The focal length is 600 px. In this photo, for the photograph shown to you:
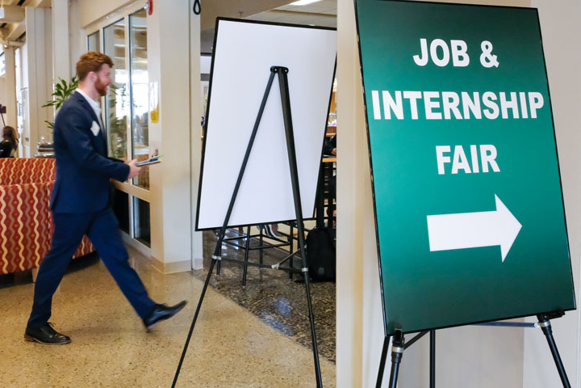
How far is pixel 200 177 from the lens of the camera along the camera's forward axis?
2573 millimetres

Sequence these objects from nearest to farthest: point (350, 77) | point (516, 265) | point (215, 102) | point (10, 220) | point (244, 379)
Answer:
point (516, 265) → point (350, 77) → point (215, 102) → point (244, 379) → point (10, 220)

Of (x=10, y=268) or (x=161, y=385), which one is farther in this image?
(x=10, y=268)

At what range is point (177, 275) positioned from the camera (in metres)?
4.95

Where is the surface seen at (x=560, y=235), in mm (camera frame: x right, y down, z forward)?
(755, 116, 1694)

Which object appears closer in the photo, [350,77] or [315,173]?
[350,77]

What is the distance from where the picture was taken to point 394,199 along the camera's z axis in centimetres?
154

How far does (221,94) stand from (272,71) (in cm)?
23

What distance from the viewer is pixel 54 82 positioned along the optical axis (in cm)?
757

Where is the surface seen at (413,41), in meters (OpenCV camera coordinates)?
(0.33, -0.41, 1.61)

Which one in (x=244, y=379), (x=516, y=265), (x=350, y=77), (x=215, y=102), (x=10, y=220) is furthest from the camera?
(x=10, y=220)

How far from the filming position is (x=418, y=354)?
2.38 metres

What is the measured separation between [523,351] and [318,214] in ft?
8.82

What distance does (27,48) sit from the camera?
933 centimetres

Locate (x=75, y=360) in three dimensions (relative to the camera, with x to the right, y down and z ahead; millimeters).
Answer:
(-1144, 886, 3171)

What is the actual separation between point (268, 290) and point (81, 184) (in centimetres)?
172

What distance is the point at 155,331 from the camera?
3.63m

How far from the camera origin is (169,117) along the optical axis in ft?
16.2

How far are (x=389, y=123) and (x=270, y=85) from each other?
3.35ft

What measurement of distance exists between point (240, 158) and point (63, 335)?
5.72 feet

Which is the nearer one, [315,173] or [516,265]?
[516,265]

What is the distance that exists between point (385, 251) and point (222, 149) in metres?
1.21

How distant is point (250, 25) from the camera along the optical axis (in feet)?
8.16
